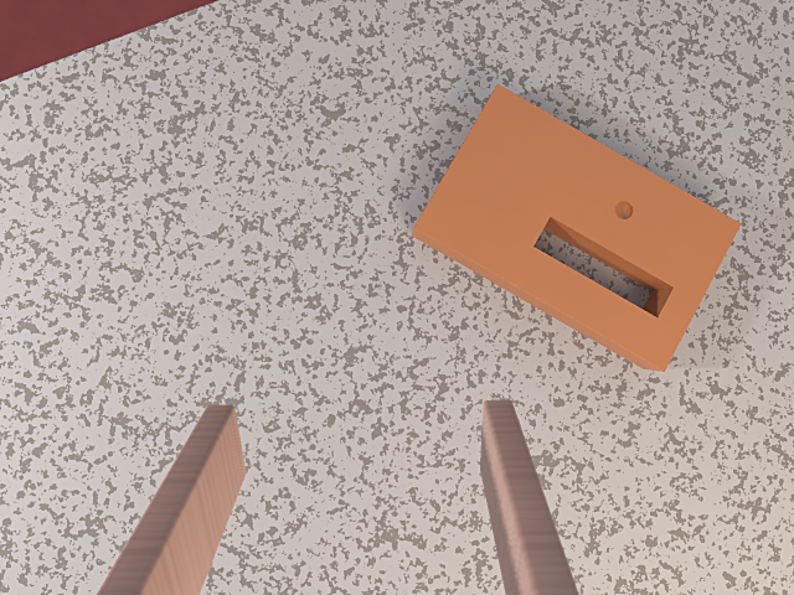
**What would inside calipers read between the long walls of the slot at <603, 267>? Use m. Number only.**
0.023

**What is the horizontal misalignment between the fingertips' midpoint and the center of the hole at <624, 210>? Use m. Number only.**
0.199

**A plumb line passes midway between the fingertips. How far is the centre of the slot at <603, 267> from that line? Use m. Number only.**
0.168

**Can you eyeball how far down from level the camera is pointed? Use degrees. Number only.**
85

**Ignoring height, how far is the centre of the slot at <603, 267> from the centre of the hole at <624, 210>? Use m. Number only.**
0.041

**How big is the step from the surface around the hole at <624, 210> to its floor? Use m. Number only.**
0.003

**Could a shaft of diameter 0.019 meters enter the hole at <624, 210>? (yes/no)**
no

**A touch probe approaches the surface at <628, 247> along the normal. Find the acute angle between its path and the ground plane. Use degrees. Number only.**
90

